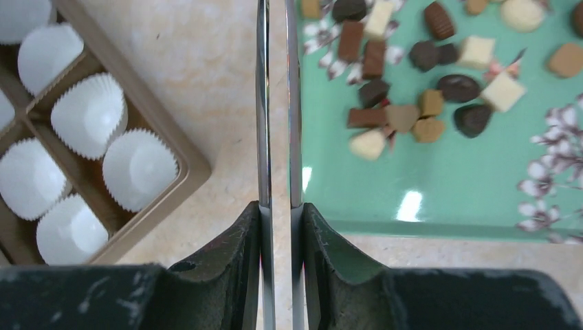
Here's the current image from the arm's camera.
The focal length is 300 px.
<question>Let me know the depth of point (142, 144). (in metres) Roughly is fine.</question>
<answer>0.31 m.</answer>
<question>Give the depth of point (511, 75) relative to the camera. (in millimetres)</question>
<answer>I'd say 275 mm.</answer>
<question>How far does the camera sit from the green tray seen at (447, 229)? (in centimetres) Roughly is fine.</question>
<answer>Depth: 27 cm.</answer>
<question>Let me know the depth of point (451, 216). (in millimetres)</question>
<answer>I'd estimate 278 mm.</answer>
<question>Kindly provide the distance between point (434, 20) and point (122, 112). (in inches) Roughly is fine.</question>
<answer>They're about 12 in apart.</answer>
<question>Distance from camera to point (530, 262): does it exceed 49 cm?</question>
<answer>No.</answer>
